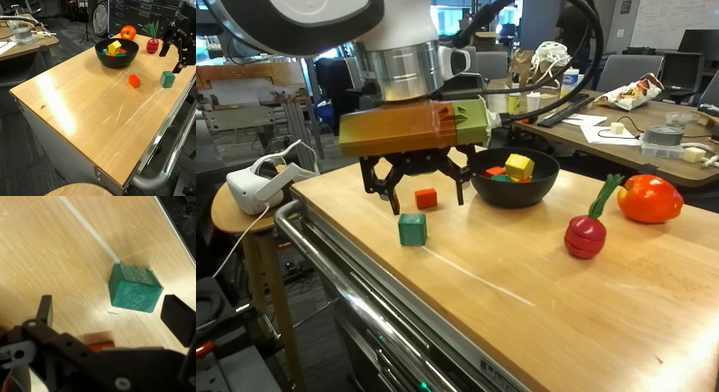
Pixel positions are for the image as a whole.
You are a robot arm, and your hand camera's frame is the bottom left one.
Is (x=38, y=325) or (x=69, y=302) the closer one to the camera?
(x=38, y=325)

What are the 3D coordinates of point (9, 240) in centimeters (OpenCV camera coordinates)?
(-8.7, -5.2, 18.7)

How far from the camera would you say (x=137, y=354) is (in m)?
0.094

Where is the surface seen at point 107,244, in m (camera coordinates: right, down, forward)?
(0.008, -0.048, 0.195)

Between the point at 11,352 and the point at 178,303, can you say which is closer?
the point at 11,352

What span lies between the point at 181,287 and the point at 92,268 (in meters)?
0.096

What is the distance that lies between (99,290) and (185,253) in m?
0.091

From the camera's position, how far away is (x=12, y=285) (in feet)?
0.695

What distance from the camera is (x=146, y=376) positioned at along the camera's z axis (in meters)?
0.081

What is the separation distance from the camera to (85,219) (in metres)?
0.182

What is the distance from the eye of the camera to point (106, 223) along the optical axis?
0.185 metres

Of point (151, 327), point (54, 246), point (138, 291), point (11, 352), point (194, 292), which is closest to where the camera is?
point (11, 352)

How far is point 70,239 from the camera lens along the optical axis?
19.0 centimetres

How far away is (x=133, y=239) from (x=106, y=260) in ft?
0.103

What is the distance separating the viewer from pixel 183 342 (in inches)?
5.50

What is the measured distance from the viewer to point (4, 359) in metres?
0.103

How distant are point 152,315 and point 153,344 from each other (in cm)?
4.5
